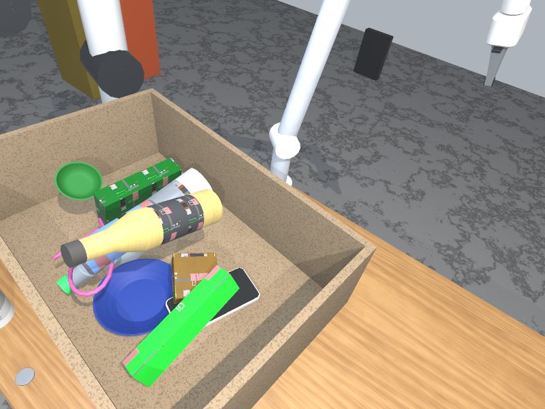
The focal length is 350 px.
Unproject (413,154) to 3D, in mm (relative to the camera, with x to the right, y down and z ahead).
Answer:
(1083, -384, 2666)

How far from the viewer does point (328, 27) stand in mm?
575

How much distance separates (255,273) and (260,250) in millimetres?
57

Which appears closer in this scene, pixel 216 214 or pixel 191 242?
pixel 216 214

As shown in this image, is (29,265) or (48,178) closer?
(29,265)

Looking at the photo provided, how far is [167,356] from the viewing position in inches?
19.76

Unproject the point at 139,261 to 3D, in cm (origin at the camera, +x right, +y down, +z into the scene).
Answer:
(-24.2, 10.4, 63.7)

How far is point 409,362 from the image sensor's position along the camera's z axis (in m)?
0.589

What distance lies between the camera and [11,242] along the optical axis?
657 mm

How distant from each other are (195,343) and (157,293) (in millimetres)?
115

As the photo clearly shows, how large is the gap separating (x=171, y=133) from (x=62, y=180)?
25.3 cm

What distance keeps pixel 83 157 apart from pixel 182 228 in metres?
0.380

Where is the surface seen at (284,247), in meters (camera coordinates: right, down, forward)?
(0.024, 0.086, 0.694)

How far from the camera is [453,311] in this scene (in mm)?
669

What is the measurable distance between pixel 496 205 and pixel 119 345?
8.295 feet

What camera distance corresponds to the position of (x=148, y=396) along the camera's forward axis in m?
0.505

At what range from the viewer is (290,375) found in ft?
1.807

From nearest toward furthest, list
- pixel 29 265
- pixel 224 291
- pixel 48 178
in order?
1. pixel 224 291
2. pixel 29 265
3. pixel 48 178

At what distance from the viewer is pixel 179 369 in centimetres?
53.5

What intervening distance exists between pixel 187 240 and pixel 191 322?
22.5cm

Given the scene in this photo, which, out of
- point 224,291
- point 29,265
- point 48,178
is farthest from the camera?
point 48,178

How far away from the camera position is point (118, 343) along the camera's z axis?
551mm
